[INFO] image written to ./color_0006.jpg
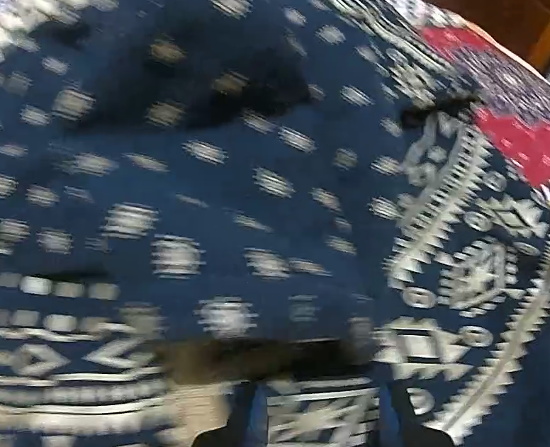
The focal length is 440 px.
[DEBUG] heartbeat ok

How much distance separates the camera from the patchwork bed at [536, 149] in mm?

276

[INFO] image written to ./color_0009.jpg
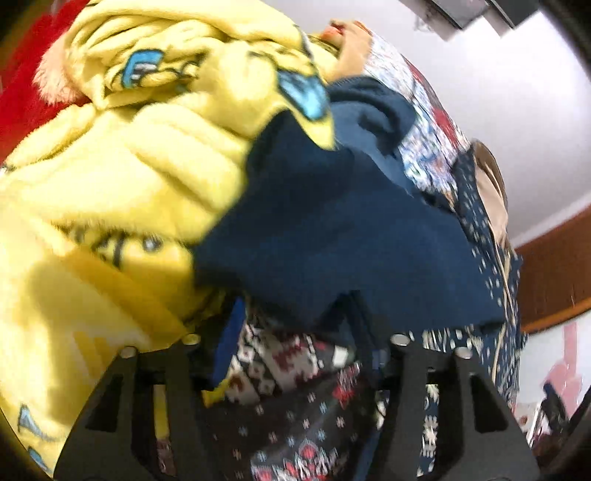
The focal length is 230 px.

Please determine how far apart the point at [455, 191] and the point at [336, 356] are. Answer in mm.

332

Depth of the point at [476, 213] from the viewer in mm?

275

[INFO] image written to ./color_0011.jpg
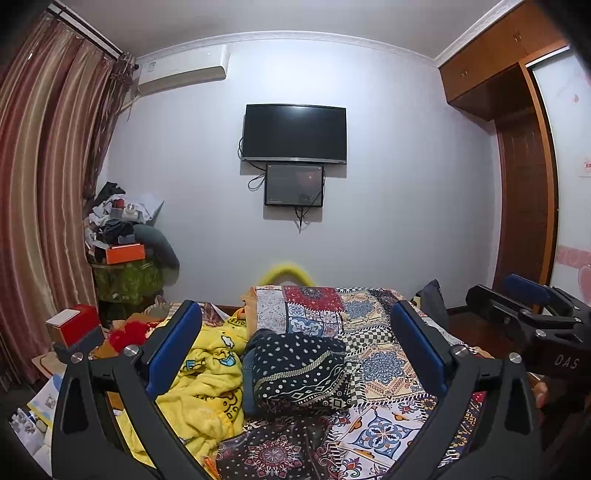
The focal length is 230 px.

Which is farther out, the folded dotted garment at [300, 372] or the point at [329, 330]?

point at [329, 330]

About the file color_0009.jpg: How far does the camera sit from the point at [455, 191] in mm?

305

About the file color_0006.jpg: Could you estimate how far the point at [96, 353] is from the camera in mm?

149

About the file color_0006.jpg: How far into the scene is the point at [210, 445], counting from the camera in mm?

84

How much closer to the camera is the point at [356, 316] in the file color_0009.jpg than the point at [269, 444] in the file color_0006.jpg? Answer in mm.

32

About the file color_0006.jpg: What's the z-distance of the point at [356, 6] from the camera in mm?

312

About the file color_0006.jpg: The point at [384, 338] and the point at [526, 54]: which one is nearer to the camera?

point at [384, 338]

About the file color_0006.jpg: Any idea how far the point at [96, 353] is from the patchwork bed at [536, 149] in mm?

307

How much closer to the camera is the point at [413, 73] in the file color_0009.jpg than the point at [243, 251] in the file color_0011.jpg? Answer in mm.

1310

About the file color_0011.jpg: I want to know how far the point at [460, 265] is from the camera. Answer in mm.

1687

